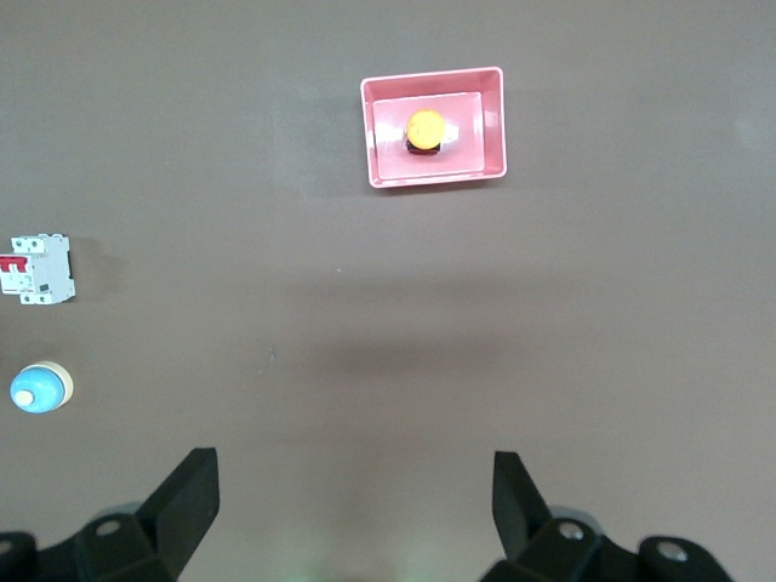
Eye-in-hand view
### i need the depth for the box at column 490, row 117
516 mm

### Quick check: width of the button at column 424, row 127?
38 mm

